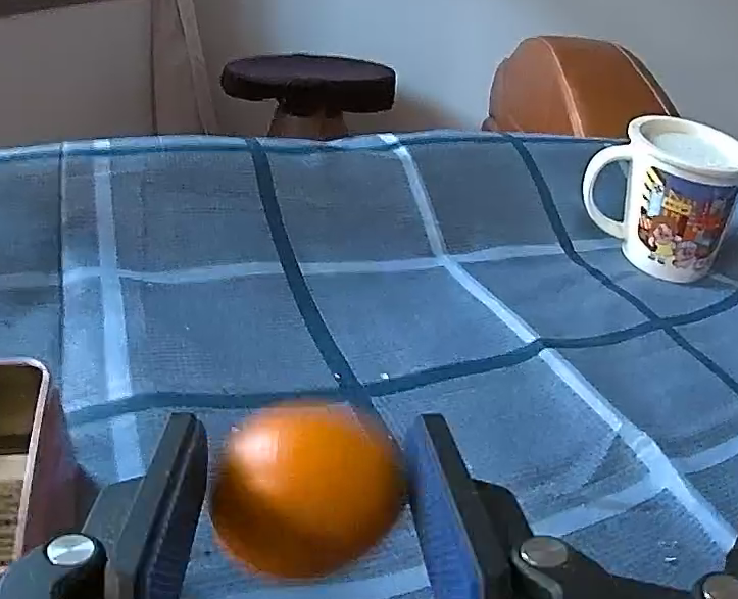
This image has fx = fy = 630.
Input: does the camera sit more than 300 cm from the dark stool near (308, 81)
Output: No
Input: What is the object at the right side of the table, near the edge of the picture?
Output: A white mug with a colourful picture
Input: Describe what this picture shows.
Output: A gripper has its two jaws on either side of an orange above a table with a blue checked cloth, with a mug on the table and a dark stool behind it.
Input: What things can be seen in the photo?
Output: Orange, mug, stool, brown rounded object, checked tablecloth, open container, gripper
